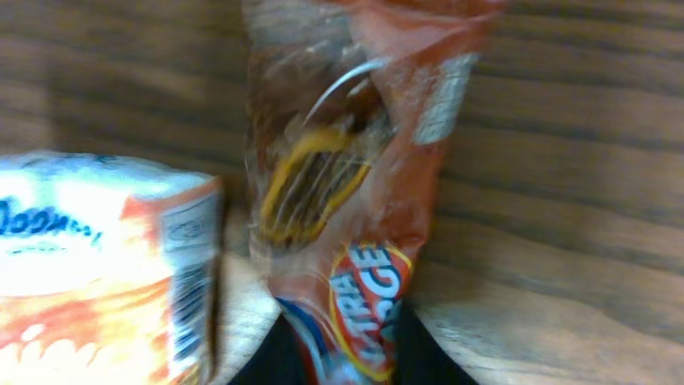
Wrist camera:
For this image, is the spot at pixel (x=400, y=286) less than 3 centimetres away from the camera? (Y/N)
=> N
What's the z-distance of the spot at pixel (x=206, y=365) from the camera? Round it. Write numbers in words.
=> Nine centimetres
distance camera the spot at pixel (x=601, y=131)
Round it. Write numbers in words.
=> Eight centimetres
